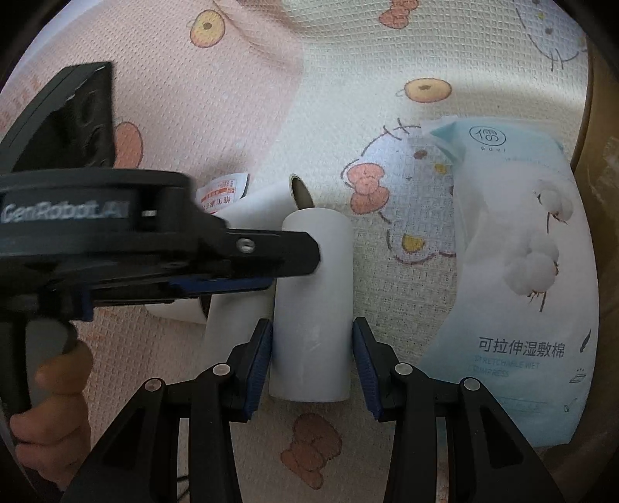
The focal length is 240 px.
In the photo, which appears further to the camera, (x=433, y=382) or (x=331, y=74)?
(x=331, y=74)

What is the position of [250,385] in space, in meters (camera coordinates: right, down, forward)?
(-0.021, 0.043, 0.073)

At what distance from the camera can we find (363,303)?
136mm

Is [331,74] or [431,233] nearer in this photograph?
[431,233]

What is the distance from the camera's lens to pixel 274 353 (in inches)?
4.25

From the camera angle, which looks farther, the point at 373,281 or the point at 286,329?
the point at 373,281

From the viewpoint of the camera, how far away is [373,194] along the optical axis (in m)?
0.162

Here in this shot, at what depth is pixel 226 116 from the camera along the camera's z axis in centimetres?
24.4

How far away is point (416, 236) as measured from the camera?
0.135 m

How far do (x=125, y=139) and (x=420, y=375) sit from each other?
1.065ft

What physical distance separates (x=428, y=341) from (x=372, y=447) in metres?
0.066

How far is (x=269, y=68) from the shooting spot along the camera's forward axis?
0.784ft

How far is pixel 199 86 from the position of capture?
0.216 meters

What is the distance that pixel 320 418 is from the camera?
0.386 ft

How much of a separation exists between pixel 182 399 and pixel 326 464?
98 millimetres

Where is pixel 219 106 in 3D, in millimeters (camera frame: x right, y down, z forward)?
(-116, -195, 236)

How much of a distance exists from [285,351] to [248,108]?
286 millimetres

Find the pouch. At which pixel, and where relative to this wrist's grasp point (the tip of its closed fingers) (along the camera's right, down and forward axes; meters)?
[510,271], offset (0.069, -0.033, -0.067)
